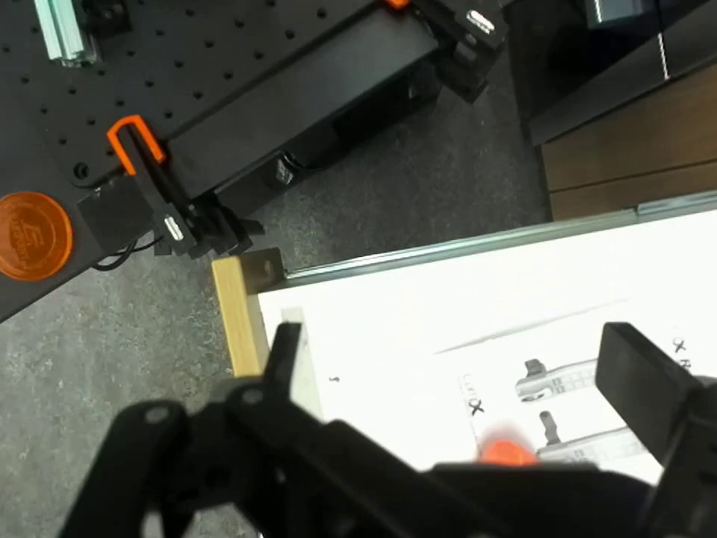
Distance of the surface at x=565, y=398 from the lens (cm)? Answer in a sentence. Measured from the camera, the surface at x=565, y=398 is 45.4 cm away.
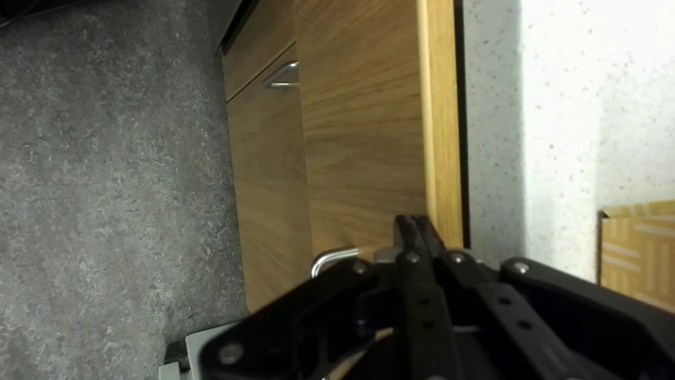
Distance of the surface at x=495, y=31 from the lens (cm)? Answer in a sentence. Measured from the camera, the surface at x=495, y=31 is 14.7 cm away.
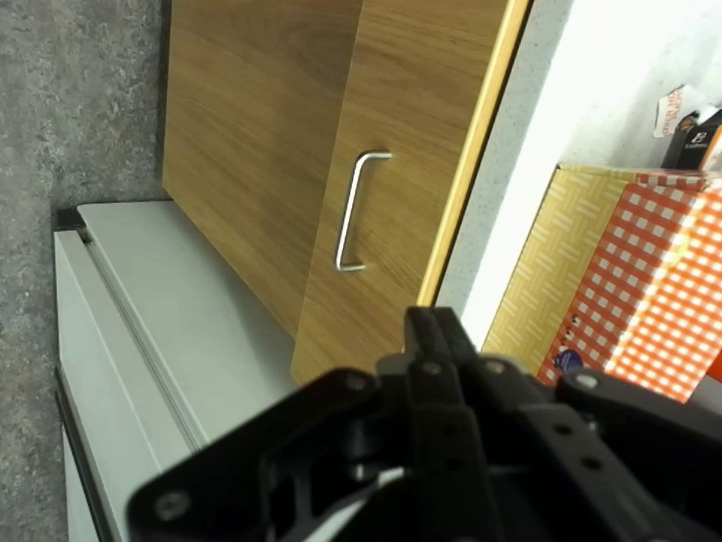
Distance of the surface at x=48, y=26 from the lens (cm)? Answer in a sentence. Measured from the camera, the surface at x=48, y=26 is 88.0 cm away.
